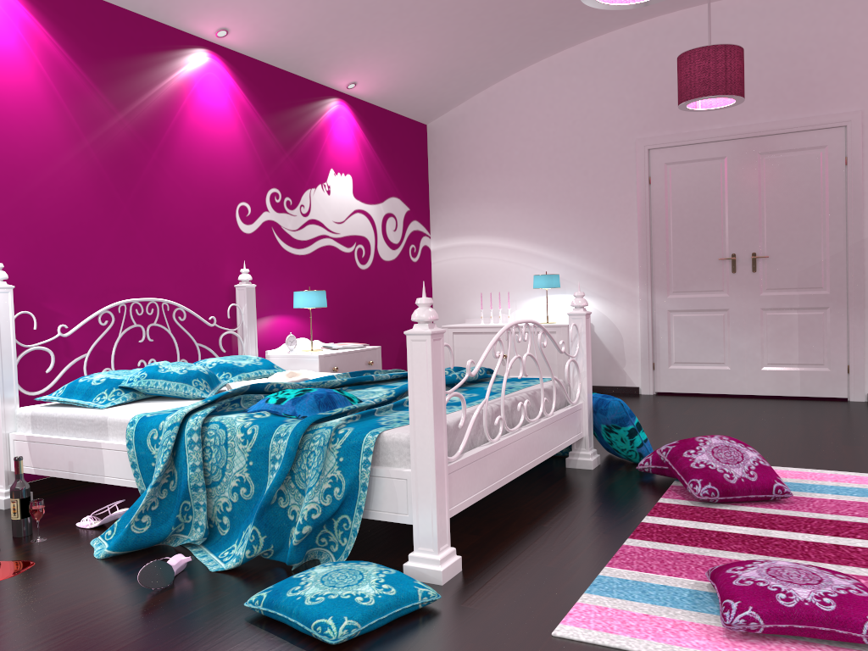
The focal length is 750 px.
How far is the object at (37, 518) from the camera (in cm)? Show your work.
Edges: (37, 498), (38, 543)
True size ≈ 17.0 cm
Size in pixels = √((38 − 37)² + (543 − 498)²) = 45 px
Distance = focal length × true size ÷ size in pixels = 750 × 17.0 ÷ 45 = 283.3 cm
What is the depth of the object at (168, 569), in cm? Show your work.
Edges: (137, 576), (191, 560)
True size ≈ 18.1 cm
Size in pixels = √((191 − 137)² + (576 − 560)²) = 56 px
Distance = focal length × true size ÷ size in pixels = 750 × 18.1 ÷ 56 = 242.4 cm
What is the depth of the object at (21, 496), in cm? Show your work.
Edges: (21, 456), (21, 537)
True size ≈ 31.6 cm
Size in pixels = 537 − 456 = 81 px
Distance = focal length × true size ÷ size in pixels = 750 × 31.6 ÷ 81 = 292.6 cm
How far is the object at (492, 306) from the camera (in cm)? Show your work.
Edges: (500, 292), (500, 323)
True size ≈ 28.0 cm
Size in pixels = 323 − 292 = 31 px
Distance = focal length × true size ÷ size in pixels = 750 × 28.0 ÷ 31 = 677.4 cm
